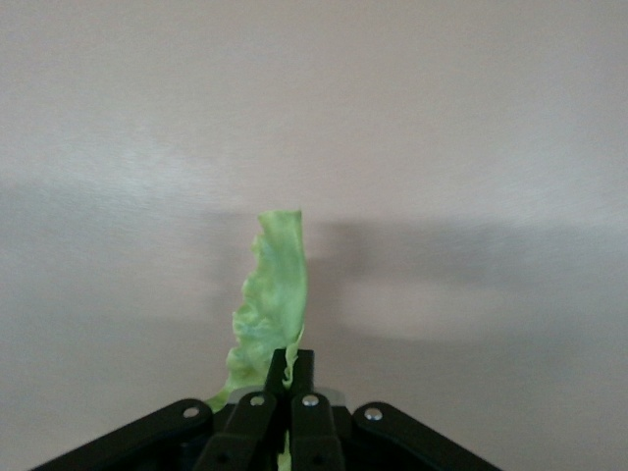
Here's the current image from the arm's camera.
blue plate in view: No
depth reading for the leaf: 15.4cm
